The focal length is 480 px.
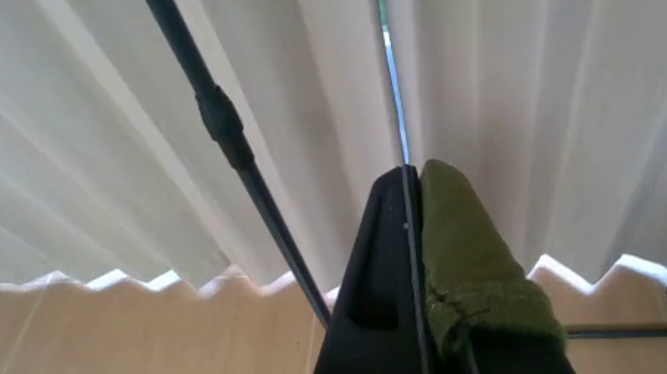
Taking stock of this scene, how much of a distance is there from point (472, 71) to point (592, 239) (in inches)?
19.57

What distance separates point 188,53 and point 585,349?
3.294 ft

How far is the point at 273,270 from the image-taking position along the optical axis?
4.028 feet

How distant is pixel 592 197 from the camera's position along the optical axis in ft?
2.799

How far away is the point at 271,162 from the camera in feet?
2.668

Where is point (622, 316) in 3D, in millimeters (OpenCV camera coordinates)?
(650, 291, 1019)

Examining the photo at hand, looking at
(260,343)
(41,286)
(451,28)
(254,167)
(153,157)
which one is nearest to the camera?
(254,167)

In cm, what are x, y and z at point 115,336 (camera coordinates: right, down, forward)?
(-56.5, 39.1, 130.1)

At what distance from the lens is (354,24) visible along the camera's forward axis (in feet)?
1.991

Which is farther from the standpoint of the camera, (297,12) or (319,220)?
(319,220)

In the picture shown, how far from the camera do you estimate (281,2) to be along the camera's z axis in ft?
2.114

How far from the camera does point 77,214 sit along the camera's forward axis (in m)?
1.101

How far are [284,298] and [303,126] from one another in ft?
1.944

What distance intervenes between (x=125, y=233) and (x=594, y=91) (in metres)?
1.014

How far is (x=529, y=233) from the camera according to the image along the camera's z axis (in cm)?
96.5

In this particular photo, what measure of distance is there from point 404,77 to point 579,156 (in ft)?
1.222

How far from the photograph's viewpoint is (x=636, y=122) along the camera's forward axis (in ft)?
2.247

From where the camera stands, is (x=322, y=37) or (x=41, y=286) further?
(x=41, y=286)

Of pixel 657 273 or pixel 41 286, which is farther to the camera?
pixel 41 286

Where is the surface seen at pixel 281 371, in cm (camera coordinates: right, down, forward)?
(-12.3, 43.5, 113.8)

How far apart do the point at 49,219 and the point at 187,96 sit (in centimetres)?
59.0

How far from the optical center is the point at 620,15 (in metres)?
0.592

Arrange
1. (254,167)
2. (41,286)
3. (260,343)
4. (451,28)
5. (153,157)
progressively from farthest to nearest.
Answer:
(41,286), (260,343), (153,157), (451,28), (254,167)
